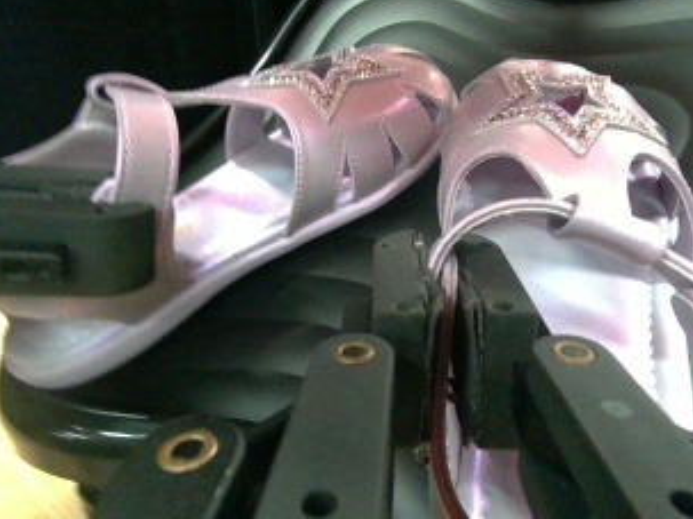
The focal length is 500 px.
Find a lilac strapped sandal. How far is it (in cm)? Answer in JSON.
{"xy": [335, 124], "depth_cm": 15.8}
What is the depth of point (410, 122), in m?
0.17
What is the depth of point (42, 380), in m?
0.15
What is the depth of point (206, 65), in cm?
121.7
